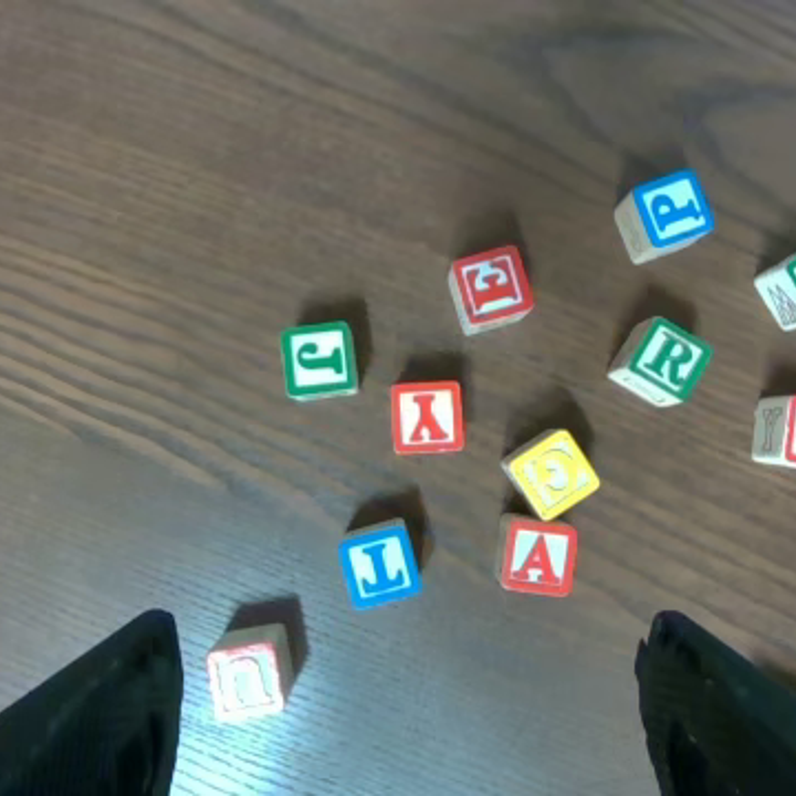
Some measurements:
[request] To swap the places of the yellow cube at column 549, row 472 and the blue-lettered cube at column 379, row 551, which way in the image must the blue-lettered cube at column 379, row 551 move, right or left?
[reply] Right
[request] After rotating the photo 90 degrees counterclockwise, is the yellow cube at column 549, row 472 higher or lower than the blue-lettered cube at column 379, row 551?
[reply] Higher
